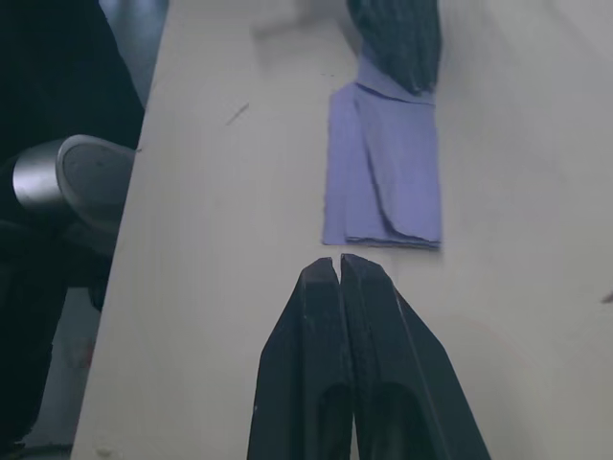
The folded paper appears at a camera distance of 14.5 centimetres.
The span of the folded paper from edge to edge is 4.4 centimetres.
